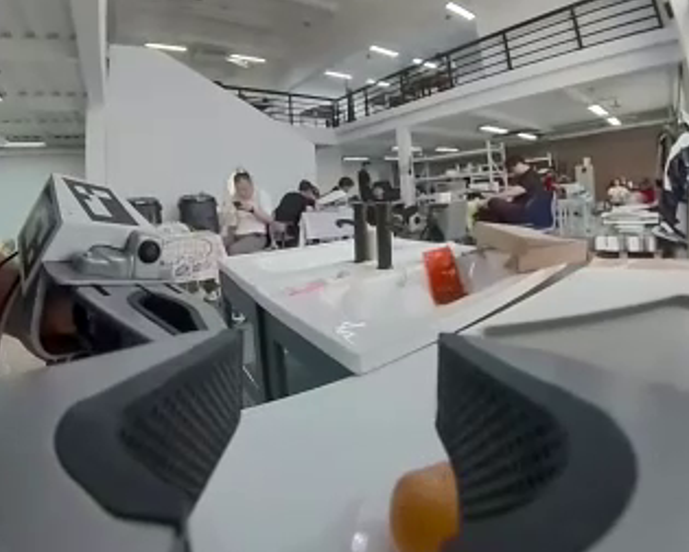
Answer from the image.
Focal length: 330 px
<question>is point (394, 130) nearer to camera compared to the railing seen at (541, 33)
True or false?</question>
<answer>false</answer>
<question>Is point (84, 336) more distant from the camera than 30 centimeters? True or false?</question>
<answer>false</answer>
